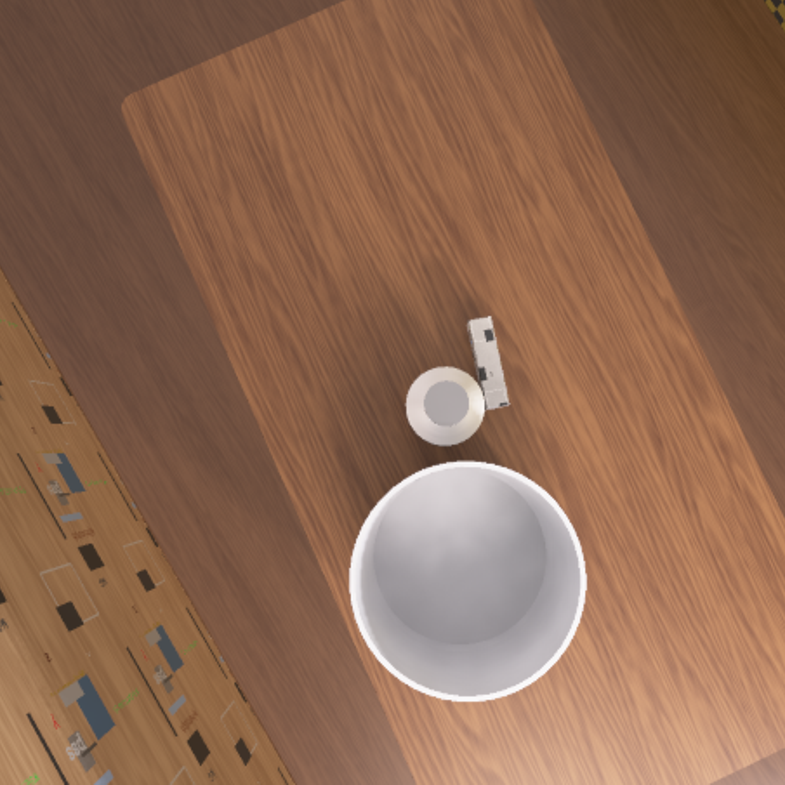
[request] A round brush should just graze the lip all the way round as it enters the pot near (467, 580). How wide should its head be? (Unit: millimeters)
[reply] 144
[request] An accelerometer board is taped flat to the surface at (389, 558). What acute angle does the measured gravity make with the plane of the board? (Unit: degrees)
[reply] 90
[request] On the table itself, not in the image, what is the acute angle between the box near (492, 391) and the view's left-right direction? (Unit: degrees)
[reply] 79
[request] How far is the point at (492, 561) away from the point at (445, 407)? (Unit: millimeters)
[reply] 170
